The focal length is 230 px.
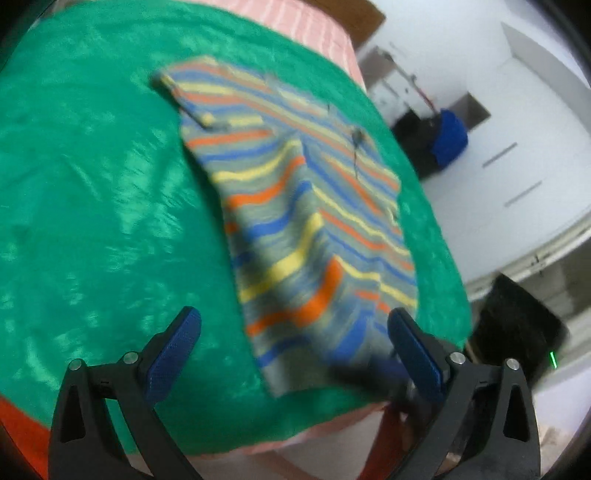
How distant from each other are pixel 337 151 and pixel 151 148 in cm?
28.4

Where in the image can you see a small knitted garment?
(295, 206)

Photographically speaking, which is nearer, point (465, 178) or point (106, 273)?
point (106, 273)

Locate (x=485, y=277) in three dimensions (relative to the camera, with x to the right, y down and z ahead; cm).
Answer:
(163.8, 29.1, 140.7)

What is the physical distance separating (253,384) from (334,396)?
0.079m

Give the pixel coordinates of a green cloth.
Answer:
(92, 184)

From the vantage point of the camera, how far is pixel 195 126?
0.637ft

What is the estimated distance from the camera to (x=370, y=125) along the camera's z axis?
0.556 meters

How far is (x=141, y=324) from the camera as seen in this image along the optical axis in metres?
0.113

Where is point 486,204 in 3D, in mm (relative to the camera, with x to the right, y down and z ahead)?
(1679, -332, 1423)

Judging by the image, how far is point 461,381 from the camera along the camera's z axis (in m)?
0.049

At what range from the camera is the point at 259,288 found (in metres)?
0.160

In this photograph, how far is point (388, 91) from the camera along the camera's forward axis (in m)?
1.271

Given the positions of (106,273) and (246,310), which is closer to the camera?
(106,273)

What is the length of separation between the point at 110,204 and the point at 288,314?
6.04 inches

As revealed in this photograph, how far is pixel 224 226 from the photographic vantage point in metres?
0.174

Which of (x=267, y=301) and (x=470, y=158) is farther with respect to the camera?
(x=470, y=158)

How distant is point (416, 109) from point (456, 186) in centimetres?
80.1

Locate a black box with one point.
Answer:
(517, 332)

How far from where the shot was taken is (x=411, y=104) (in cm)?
136.0
